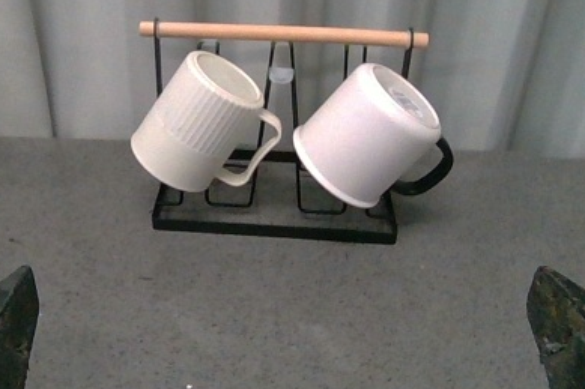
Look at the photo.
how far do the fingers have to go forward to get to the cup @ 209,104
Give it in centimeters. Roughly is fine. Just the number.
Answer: 35
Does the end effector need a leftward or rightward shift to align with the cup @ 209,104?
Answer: left
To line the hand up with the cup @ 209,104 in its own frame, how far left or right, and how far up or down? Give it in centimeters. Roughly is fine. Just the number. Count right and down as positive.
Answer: [-2, 14]
